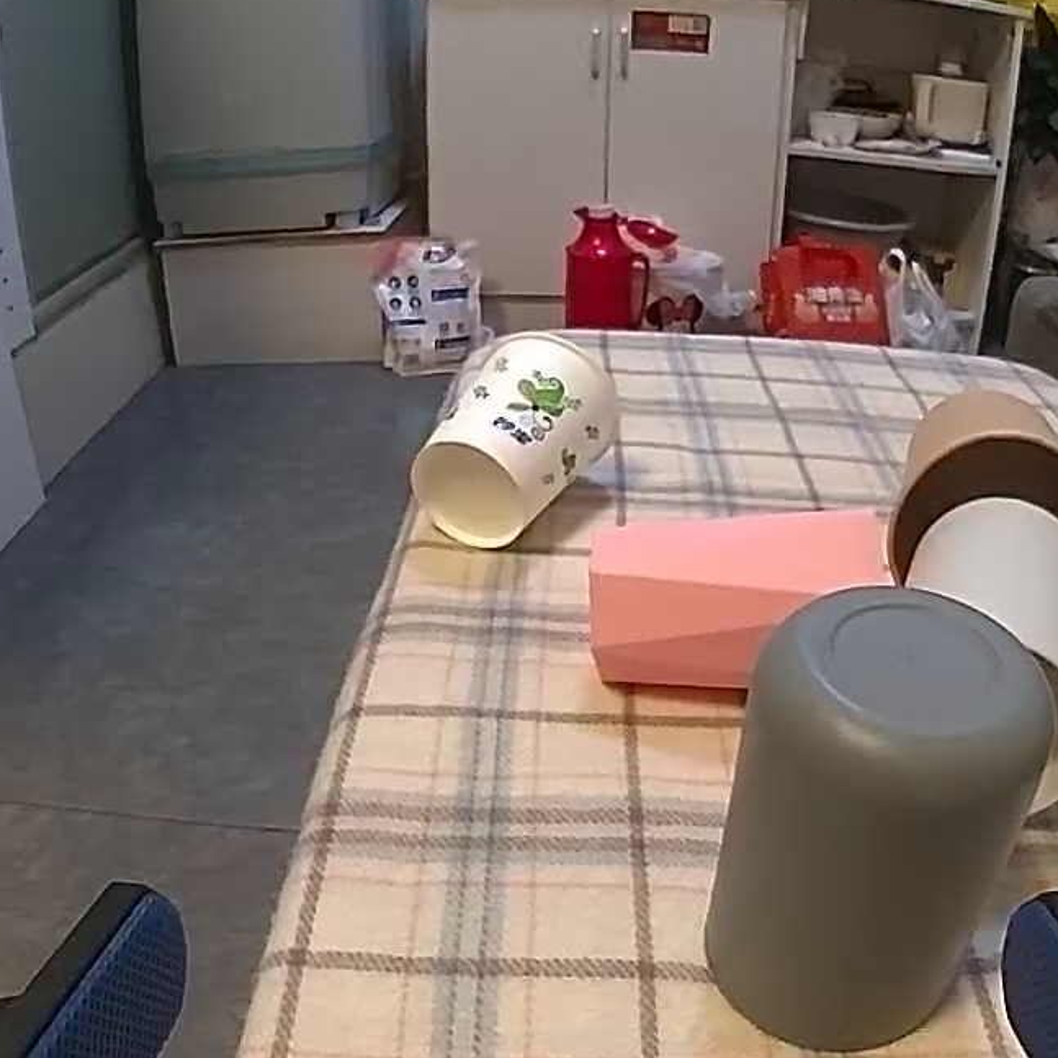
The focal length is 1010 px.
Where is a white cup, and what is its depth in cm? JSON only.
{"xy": [532, 417], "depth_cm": 40.8}
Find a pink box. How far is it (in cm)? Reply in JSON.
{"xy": [687, 594], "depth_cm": 32.2}
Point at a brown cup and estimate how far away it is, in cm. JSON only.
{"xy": [977, 440], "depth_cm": 34.2}
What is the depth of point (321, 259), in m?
1.85
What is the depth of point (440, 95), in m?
1.76
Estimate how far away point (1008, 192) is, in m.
2.04
